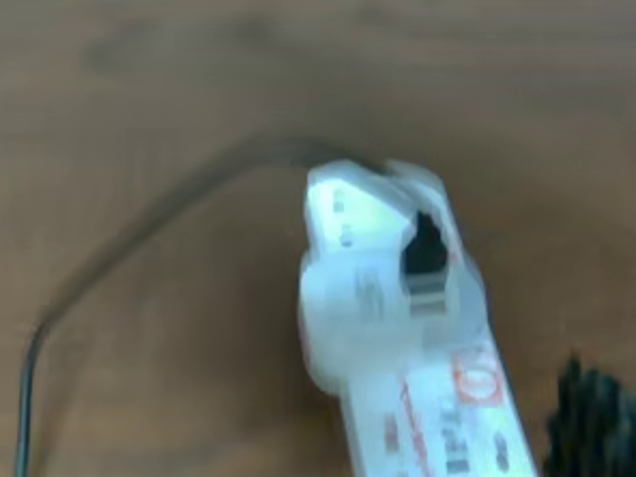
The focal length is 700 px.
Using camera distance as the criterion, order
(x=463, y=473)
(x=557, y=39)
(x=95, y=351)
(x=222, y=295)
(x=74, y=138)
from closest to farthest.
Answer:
(x=463, y=473), (x=95, y=351), (x=222, y=295), (x=74, y=138), (x=557, y=39)

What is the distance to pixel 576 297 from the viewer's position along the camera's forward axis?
35.8 cm

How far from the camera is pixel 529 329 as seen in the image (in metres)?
0.346

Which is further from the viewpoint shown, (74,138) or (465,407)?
(74,138)

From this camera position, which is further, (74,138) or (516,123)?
(516,123)

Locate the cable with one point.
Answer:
(29, 370)

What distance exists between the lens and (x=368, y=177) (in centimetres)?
34.6

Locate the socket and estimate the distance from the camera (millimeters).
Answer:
[458,467], 282 millimeters

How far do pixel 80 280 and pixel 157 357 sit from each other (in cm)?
5.7

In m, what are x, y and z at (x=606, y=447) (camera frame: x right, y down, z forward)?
(0.032, 0.023, 0.087)

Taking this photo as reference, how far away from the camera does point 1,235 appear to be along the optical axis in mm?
339

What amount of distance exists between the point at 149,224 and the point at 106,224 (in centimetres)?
2.3

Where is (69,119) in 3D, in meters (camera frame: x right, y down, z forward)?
(-0.143, -0.069, 0.384)

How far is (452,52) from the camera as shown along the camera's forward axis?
0.439m

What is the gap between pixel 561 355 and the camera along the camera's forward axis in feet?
1.119

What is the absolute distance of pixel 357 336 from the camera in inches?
10.57

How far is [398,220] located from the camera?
33.3 cm

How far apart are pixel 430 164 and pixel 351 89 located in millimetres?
67

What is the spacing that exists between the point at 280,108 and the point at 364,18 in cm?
9.3
